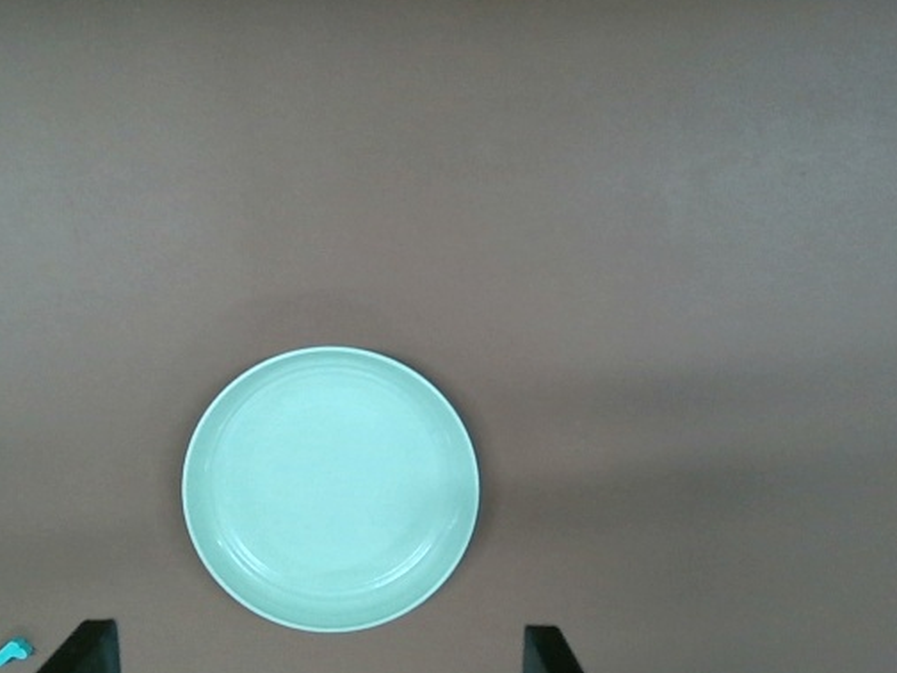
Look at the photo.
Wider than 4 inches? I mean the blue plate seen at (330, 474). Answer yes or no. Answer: Yes.
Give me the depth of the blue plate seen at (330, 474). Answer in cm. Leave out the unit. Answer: 48.0
